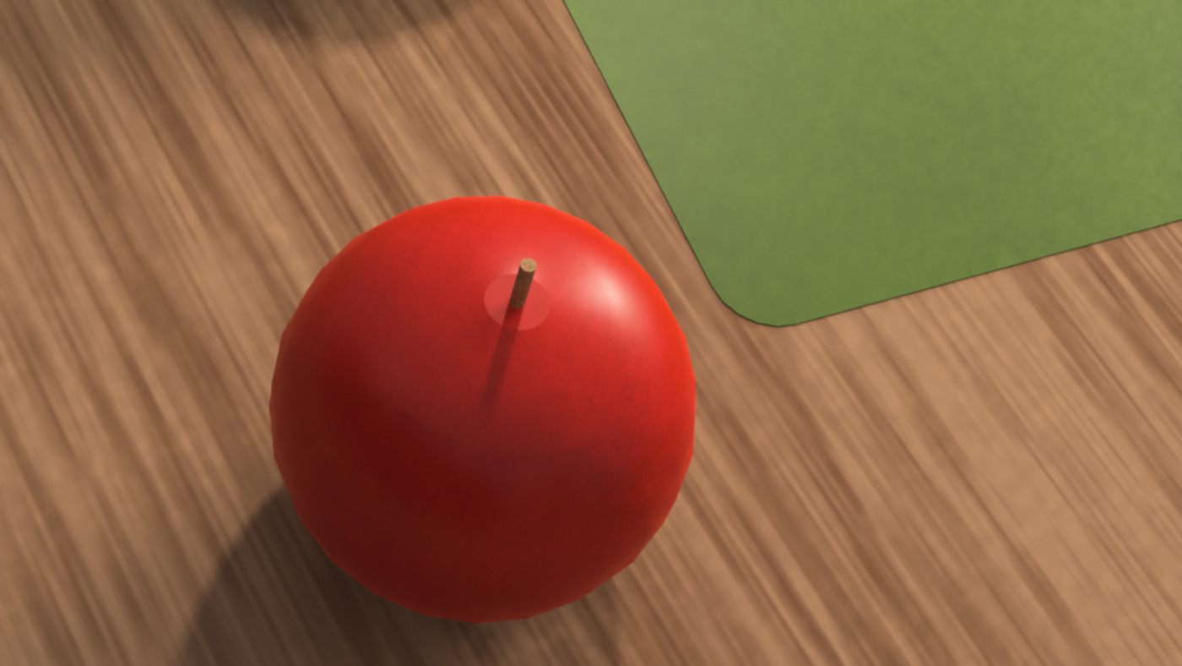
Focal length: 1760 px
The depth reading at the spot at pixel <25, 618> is 0.30m.
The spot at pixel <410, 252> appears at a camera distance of 0.28m.
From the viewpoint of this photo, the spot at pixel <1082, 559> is 0.35m away.
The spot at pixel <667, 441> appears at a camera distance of 0.28m.
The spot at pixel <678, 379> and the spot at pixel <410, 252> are 0.05m apart.
